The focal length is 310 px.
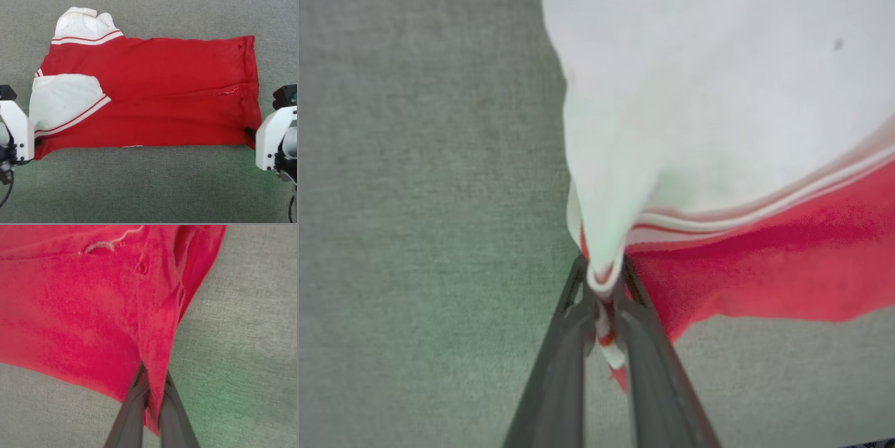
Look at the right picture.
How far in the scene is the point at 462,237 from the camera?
0.327ft

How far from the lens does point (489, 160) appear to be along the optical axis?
0.09m

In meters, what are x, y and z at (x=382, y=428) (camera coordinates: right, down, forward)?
(-0.094, 0.089, 0.135)

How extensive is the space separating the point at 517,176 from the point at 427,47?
0.132 feet

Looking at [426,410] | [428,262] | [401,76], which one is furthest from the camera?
[426,410]

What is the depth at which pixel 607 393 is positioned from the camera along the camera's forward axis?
0.14 metres

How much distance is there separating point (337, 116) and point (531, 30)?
59mm

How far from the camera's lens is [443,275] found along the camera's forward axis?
105 mm

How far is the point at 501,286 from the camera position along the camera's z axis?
0.352 ft

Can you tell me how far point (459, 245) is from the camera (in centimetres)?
10.1

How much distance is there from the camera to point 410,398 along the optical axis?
0.419 ft

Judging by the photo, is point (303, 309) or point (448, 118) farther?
point (303, 309)

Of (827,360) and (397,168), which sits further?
(827,360)

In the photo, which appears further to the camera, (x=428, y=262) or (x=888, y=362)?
(x=888, y=362)

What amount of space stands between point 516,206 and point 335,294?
7.3 cm

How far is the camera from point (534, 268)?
0.344ft

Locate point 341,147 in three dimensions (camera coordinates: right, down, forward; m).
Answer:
(-0.073, -0.022, 0.087)

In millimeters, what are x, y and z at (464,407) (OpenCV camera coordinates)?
(-55, 76, 131)

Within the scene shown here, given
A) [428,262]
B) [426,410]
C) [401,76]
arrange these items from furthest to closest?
[426,410]
[428,262]
[401,76]

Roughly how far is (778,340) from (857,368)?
0.158 ft

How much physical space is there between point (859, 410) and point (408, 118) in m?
0.23

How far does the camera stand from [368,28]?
76mm

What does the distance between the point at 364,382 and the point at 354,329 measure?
2.7 cm
